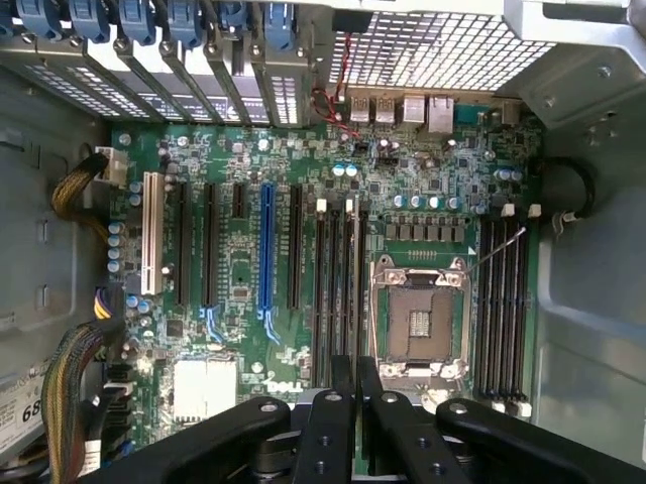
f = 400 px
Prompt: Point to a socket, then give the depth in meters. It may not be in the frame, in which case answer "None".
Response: 418,323, 0.300 m

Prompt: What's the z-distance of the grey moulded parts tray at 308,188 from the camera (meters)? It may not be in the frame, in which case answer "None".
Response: None

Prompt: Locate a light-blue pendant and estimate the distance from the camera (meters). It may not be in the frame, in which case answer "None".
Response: None

